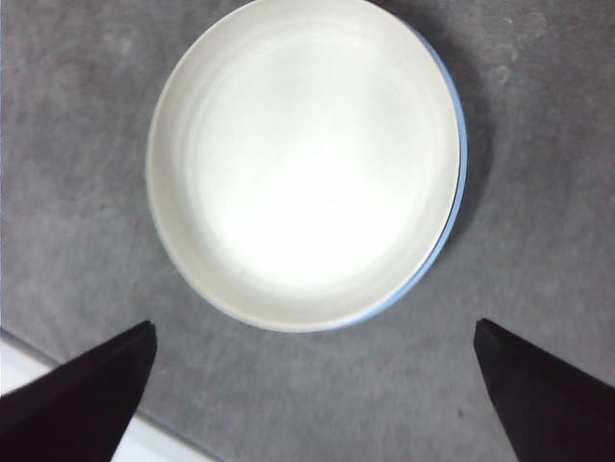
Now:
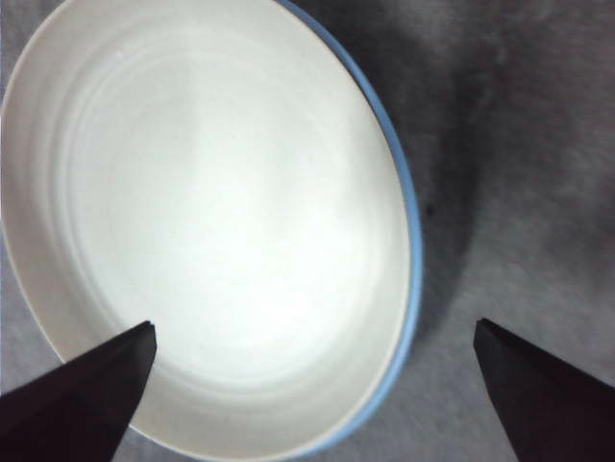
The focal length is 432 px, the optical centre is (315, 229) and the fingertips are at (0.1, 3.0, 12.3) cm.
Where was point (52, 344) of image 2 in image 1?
[167, 241]
